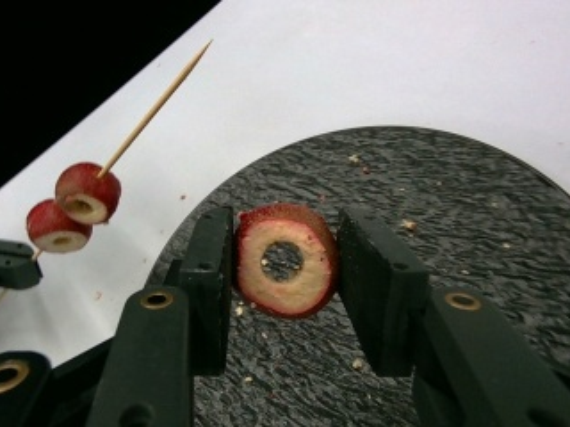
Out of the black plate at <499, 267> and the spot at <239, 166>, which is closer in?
black plate at <499, 267>
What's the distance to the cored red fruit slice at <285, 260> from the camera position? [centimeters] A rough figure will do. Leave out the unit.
21
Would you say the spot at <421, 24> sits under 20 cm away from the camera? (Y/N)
N
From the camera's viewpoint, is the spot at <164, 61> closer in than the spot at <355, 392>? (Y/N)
N
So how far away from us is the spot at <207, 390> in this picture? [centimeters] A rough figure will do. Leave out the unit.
18
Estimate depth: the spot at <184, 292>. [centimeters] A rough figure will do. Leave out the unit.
7
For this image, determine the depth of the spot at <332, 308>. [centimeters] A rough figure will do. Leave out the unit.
18
